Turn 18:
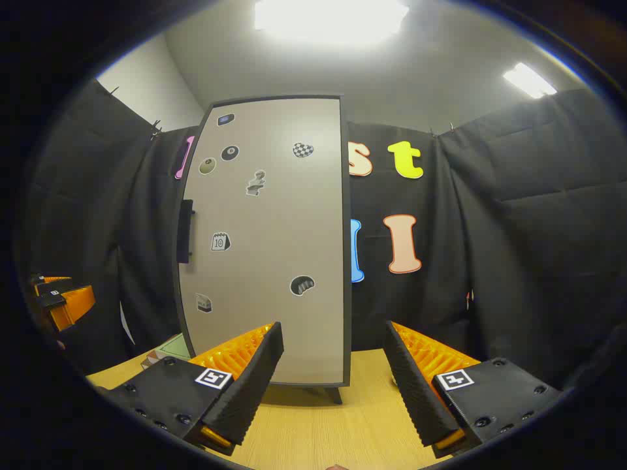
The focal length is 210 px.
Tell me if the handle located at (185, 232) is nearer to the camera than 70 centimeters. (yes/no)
yes
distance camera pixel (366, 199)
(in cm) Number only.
92.3
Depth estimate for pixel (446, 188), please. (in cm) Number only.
84.7
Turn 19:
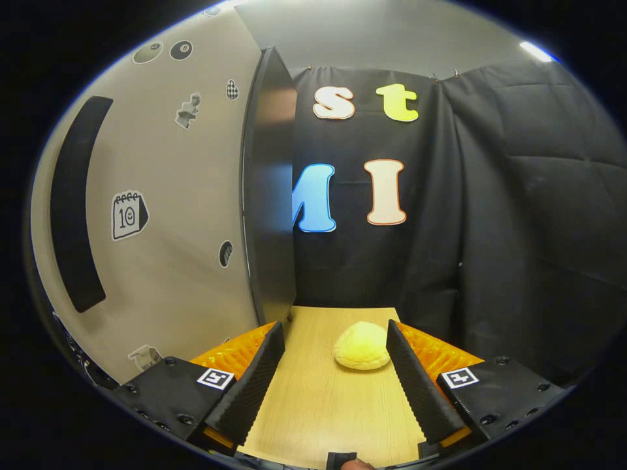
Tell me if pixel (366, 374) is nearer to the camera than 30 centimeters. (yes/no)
no
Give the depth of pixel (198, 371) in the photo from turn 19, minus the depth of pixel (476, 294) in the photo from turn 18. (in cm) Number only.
-56.4
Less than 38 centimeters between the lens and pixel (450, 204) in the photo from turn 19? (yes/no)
no
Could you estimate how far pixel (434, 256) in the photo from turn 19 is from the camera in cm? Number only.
74.2
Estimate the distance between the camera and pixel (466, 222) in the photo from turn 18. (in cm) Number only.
72.8
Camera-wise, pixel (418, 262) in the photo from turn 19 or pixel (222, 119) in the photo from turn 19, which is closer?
pixel (222, 119) in the photo from turn 19
